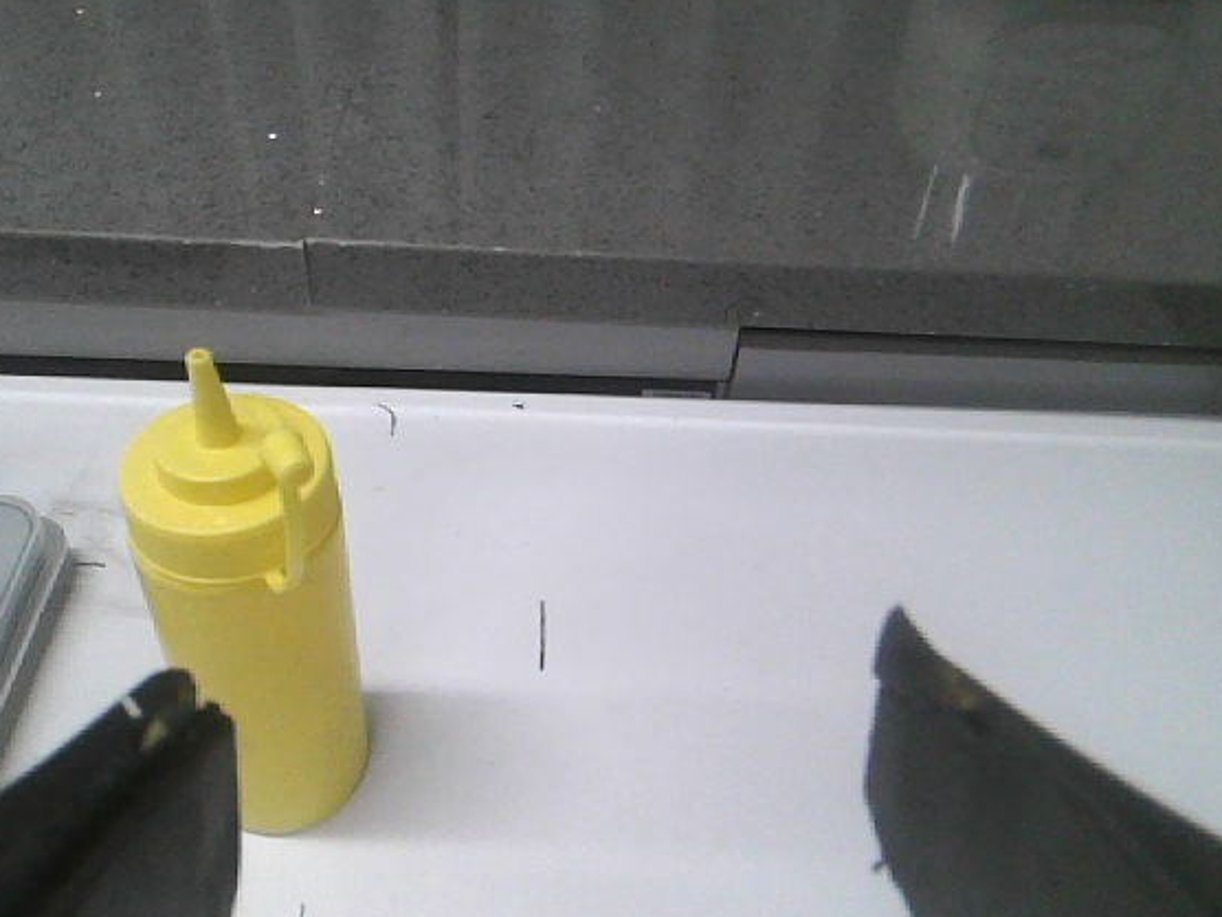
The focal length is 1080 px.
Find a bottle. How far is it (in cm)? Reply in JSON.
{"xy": [234, 513], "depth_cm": 29.4}
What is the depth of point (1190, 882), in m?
0.070
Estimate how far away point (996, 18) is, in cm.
77.4
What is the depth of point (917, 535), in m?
0.523
